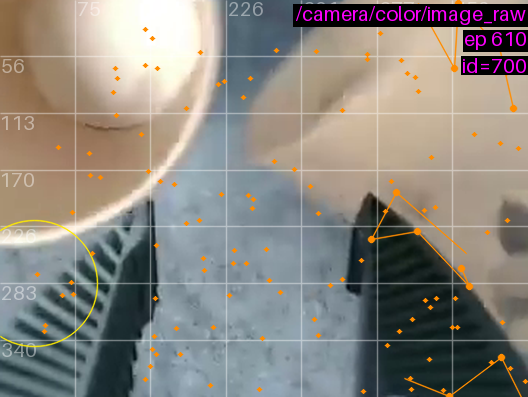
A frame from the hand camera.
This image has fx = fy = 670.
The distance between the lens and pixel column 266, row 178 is 20.5 cm.
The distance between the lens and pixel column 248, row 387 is 22.2 cm.
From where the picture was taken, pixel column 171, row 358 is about 22.0 cm away.
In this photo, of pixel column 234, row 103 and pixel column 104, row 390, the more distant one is pixel column 234, row 103.
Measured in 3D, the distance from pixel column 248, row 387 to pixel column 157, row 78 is 10.3 cm.
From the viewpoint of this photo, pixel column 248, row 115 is 20.5 cm away.
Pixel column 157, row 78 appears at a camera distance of 19.3 cm.
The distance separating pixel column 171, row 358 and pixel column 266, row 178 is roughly 6.7 cm.
